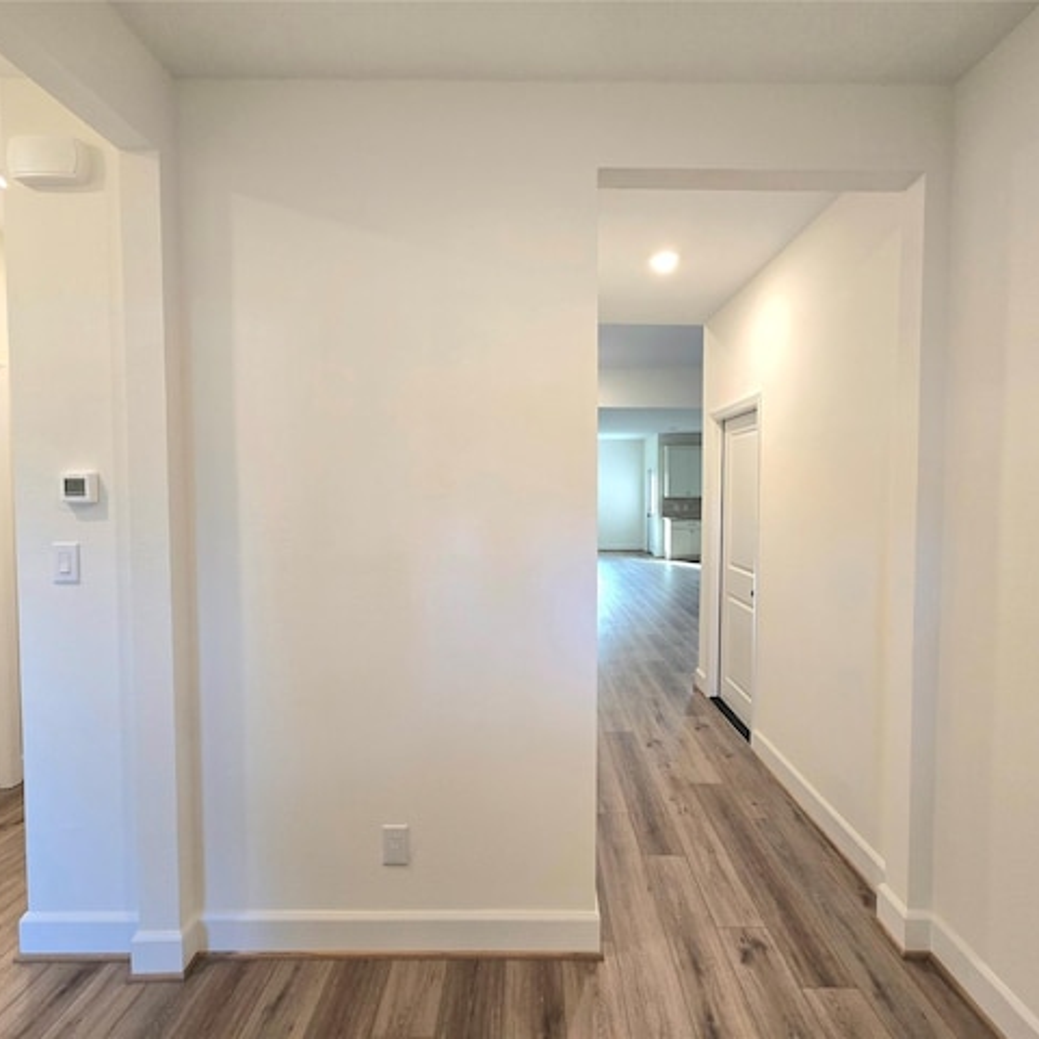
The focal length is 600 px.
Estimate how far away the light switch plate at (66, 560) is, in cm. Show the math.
Endpoints: (65, 542), (66, 584)
Real size ≈ 12.8 cm
Apparent size = √((66 − 65)² + (584 − 542)²) = 42 px
Distance from the camera = focal length × real size ÷ apparent size = 600 × 12.8 ÷ 42 = 182.9 cm
